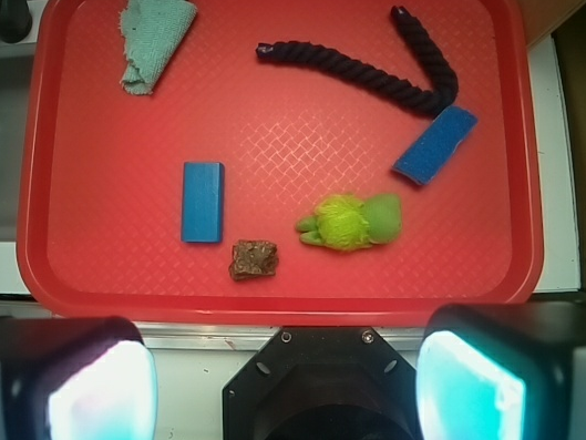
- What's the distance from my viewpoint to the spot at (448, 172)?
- 11.6 inches.
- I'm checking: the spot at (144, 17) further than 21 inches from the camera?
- No.
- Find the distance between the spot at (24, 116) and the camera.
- 11.4 inches.
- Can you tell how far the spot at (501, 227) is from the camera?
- 11.6 inches.
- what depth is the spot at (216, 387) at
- 10.9 inches.
